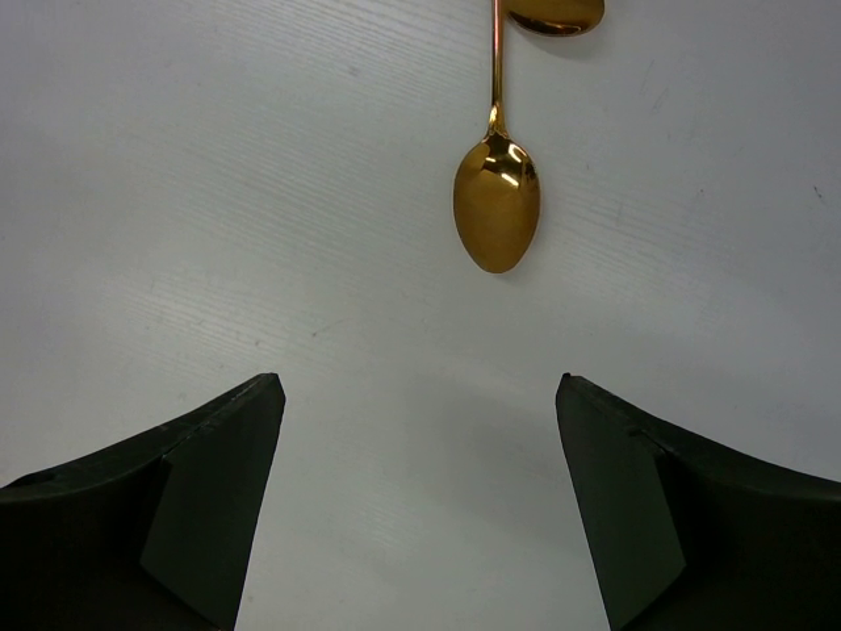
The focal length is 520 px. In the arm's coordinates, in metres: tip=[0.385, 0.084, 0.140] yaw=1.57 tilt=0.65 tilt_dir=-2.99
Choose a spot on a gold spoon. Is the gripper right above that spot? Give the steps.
Gold spoon: pixel (497, 184)
Spot straight below the gripper: (449, 299)
Offset right in the picture ≈ 0.024 m
Offset up in the picture ≈ 0.059 m
Picture right, in the arm's axes = (cos(yaw), sin(yaw)) = (cos(1.57), sin(1.57)) = (0.001, 1.000)
Picture up, in the arm's axes = (-sin(yaw), cos(yaw)) = (-1.000, 0.001)
Move = offset right × picture right + offset up × picture up = 0.024 × (0.001, 1.000) + 0.059 × (-1.000, 0.001) = (-0.059, 0.024) m
Goal = tip + move = (0.385, 0.084) + (-0.059, 0.024) = (0.326, 0.108) m
Length of the move = √((-0.059)² + 0.024²) = 0.064 m
Lined up (within 0.02 m)? 0.064 ≥ 0.02, so no
